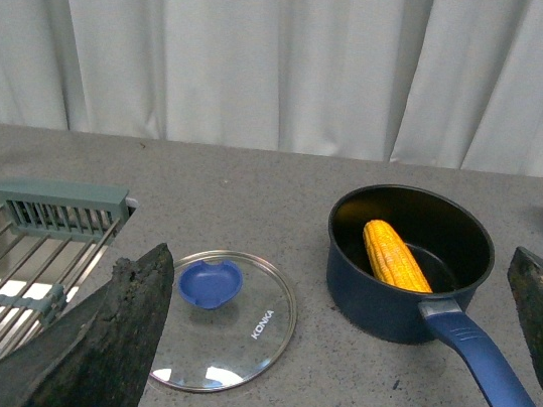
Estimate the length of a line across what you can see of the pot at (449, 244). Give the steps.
Real size ≈ 13.5 cm
Edge pixels: (418, 343), (489, 235)
Size in the image = √((489 − 418)² + (343 − 235)²) = 129 px
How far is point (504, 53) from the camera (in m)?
0.599
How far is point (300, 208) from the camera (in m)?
0.585
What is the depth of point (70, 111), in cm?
73.8
